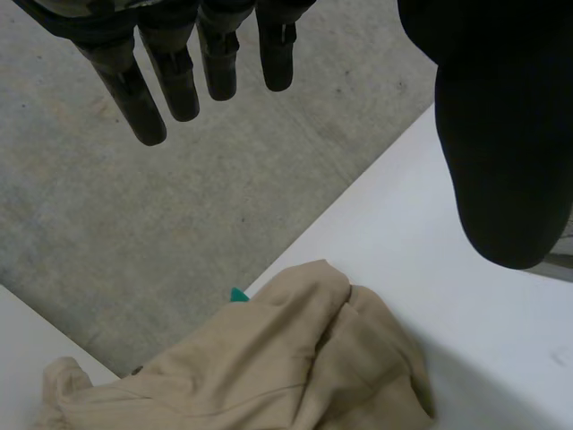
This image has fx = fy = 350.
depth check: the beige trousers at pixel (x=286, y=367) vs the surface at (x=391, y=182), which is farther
The surface at (x=391, y=182).
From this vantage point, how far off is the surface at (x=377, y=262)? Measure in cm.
~39.1 centimetres.
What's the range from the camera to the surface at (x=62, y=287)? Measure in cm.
~60.3 centimetres.
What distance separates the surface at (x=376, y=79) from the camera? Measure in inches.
~27.7 inches.
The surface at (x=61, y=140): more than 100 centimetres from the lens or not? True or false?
False.
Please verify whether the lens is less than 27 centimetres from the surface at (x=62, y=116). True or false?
False.
